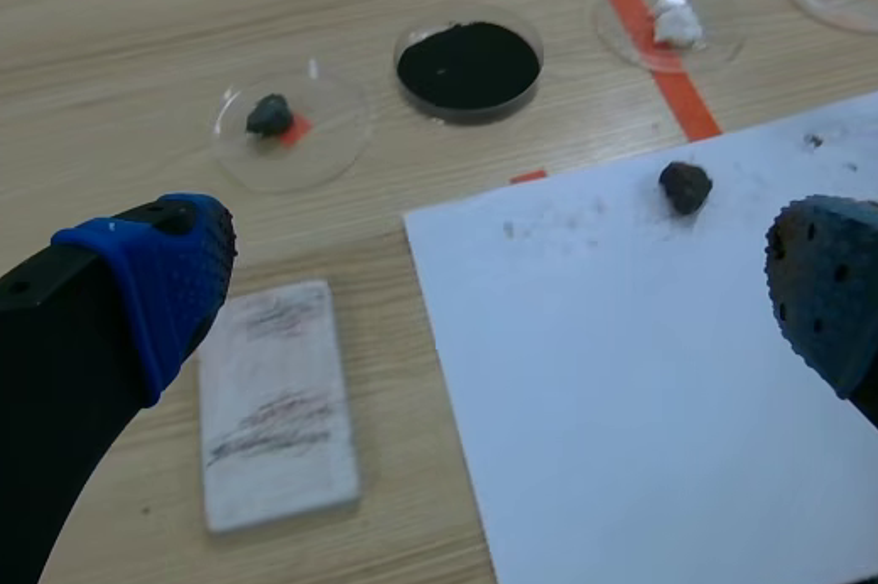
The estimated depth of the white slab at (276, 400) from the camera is 282 mm.
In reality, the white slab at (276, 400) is 62 mm wide.
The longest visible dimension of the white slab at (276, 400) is 99 mm.
